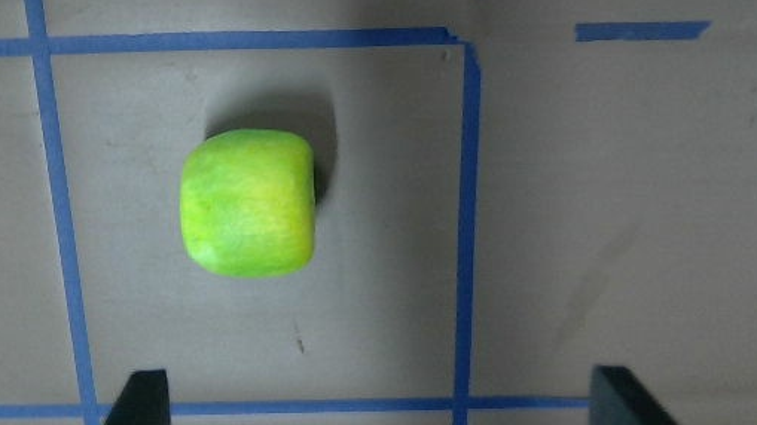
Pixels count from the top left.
Tell me how far into the scene the green apple sits, measured from the camera. In centimeters, please.
=> 33.2 centimetres
sideways and vertical correction to aim the gripper at the green apple (centimeters)?
=> left by 5.2 centimetres, up by 0.6 centimetres
